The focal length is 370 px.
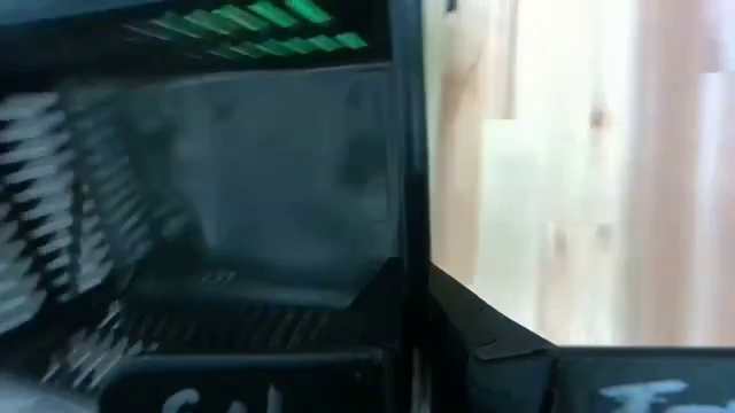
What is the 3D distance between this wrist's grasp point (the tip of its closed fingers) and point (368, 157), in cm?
13.2

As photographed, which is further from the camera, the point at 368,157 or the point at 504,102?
the point at 504,102

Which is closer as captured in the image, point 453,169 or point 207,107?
point 207,107

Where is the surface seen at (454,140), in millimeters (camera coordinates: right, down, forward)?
(62, -52, 278)

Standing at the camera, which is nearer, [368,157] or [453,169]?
[368,157]

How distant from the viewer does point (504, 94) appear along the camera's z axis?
269 millimetres

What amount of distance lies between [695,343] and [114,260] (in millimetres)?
395

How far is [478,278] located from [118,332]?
0.783 feet

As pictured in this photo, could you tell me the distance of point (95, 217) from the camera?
26.6 centimetres

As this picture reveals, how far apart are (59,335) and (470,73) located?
0.33 m

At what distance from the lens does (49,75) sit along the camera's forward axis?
0.23 meters

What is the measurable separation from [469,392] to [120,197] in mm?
287

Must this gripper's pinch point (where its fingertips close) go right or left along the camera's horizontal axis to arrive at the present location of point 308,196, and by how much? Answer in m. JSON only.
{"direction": "left", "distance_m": 0.051}

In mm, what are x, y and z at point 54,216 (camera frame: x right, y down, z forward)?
(-211, 4, 245)

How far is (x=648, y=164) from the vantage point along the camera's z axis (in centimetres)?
23.9

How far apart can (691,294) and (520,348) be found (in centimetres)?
24.6

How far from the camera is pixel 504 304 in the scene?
0.849ft

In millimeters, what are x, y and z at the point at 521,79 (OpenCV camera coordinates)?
(109, -94, 266)

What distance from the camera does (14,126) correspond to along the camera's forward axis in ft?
0.74

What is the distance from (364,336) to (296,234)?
192 mm

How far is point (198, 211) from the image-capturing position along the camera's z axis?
259 millimetres

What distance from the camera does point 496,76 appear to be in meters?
0.27

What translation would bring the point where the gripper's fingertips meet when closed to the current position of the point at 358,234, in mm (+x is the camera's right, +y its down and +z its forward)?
(-18, -3, 130)

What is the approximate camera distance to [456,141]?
0.909 feet

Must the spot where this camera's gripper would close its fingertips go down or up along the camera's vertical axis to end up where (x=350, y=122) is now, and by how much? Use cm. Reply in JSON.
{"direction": "up", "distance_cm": 7.3}
